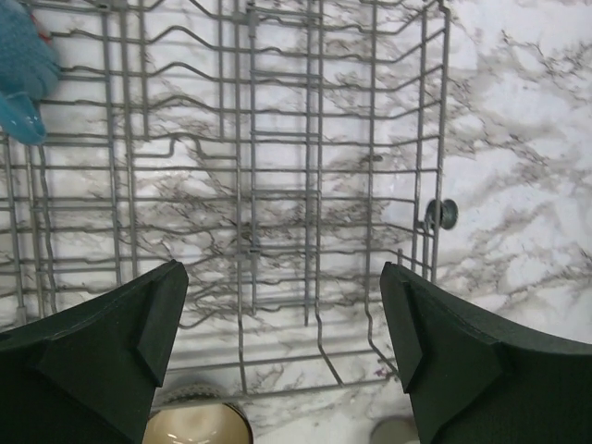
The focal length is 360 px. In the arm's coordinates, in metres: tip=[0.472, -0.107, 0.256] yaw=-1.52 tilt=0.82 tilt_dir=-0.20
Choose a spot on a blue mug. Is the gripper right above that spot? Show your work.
Blue mug: at (30, 68)
Where the gripper would land: (235, 225)
Error right in the picture ≈ -0.155 m
Error up in the picture ≈ 0.127 m
Picture right, in the arm's axes = (cos(yaw), sin(yaw)) = (cos(-1.52), sin(-1.52)) = (0.051, -0.999)
Picture up, in the arm's axes = (-sin(yaw), cos(yaw)) = (0.999, 0.051)
Move = error right × picture right + error up × picture up = -0.155 × (0.051, -0.999) + 0.127 × (0.999, 0.051) = (0.119, 0.161) m
Target = tip + move = (0.472, -0.107) + (0.119, 0.161) = (0.591, 0.054) m
Length of the move = √(0.119² + 0.161²) = 0.200 m
Lined up (within 0.02 m)? 0.200 ≥ 0.02, so no
